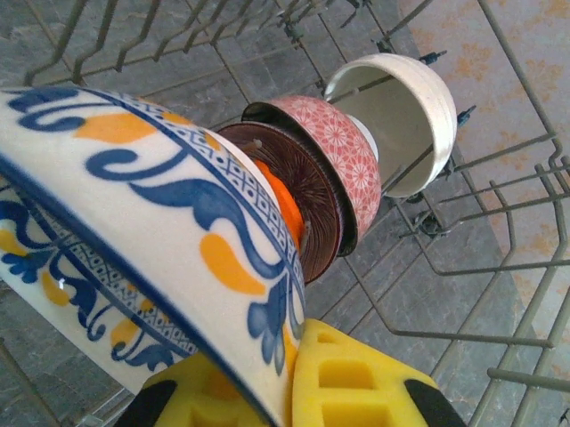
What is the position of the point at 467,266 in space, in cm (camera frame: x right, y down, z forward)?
(22.3, 7.0, 43.2)

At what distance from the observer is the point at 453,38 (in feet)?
1.700

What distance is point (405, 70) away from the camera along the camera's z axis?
9.51 inches

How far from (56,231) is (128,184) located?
0.102 meters

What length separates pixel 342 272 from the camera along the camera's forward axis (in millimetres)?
335

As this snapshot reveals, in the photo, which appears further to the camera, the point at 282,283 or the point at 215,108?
the point at 215,108

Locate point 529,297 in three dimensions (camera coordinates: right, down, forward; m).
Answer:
(0.366, 0.133, 0.524)

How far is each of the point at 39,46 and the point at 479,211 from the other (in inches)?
20.21

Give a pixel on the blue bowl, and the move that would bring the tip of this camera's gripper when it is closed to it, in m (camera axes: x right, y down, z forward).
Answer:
[134,209], offset (-0.022, -0.035, -0.045)

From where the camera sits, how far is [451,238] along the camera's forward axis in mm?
431

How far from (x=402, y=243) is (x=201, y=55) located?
0.281m

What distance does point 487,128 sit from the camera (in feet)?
1.687

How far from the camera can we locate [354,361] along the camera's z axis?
7.1 cm

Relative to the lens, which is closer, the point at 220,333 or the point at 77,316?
the point at 220,333

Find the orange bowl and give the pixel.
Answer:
(280, 200)

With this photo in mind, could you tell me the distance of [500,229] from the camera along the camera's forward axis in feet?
1.747

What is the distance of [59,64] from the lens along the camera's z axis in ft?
0.836

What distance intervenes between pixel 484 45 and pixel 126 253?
0.586 metres

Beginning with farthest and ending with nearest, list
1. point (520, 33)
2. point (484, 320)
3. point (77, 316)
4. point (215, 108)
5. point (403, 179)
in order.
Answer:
point (520, 33), point (484, 320), point (215, 108), point (403, 179), point (77, 316)
